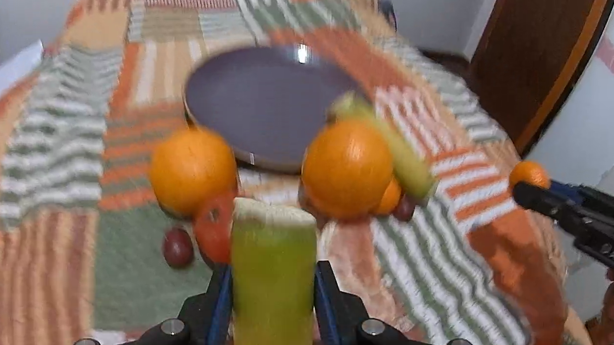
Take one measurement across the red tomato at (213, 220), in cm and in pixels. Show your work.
Physical size ≈ 3.8 cm
Edges: (210, 260), (215, 197)
Size in pixels = √((215 - 210)² + (260 - 197)²) = 63 px
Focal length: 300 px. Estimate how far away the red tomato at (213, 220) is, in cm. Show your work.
Depth = focal length × physical size / size in pixels = 300 × 3.8 / 63 = 18.1 cm
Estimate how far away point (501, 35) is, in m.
1.377
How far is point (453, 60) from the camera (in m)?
1.815
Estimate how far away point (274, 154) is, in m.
0.249
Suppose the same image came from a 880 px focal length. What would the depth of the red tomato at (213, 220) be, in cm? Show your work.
Depth = focal length × physical size / size in pixels = 880 × 3.8 / 63 = 53.1 cm
